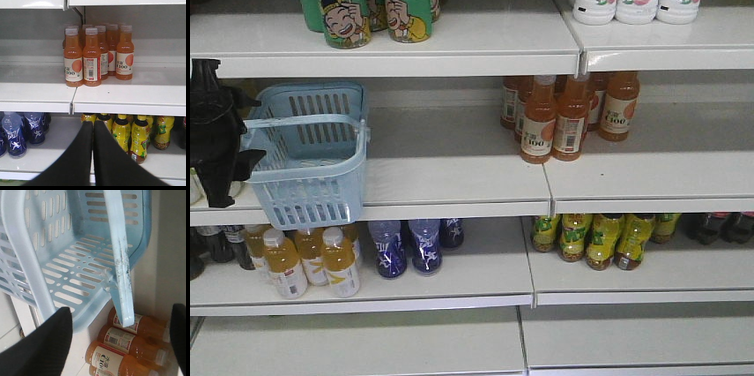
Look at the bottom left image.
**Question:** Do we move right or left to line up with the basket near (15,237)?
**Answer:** Left.

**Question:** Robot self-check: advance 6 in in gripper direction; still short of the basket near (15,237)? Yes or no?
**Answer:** No.

